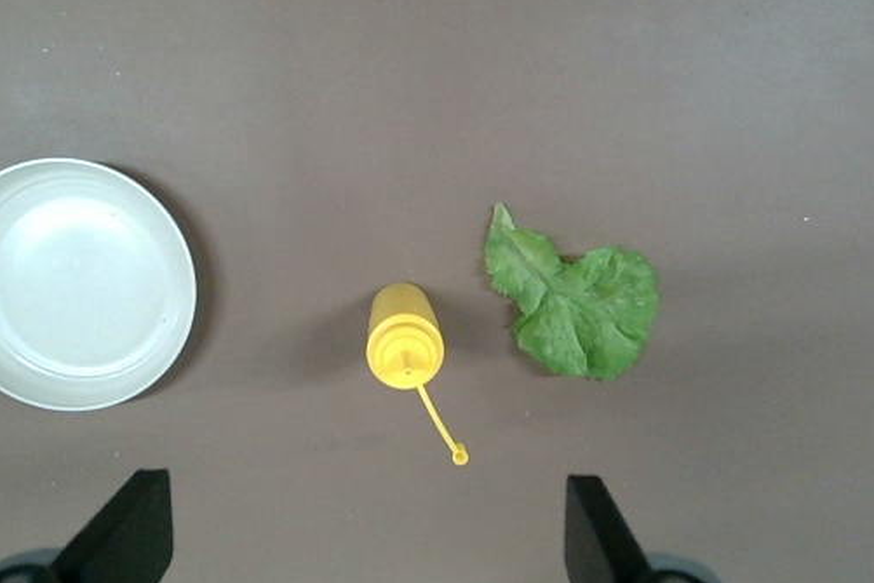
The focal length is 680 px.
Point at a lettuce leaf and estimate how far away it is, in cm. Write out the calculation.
Pixel: (580, 314)
Edges: (490, 275), (651, 332)
Span in pixels = sqrt((651 - 490)^2 + (332 - 275)^2) = 171 px
Actual span ≈ 14.2 cm
Depth = focal length * actual span / span in pixels = 680 * 14.2 / 171 = 56.5 cm
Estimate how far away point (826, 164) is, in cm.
55.4
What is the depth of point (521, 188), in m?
0.546
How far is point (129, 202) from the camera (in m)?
0.522
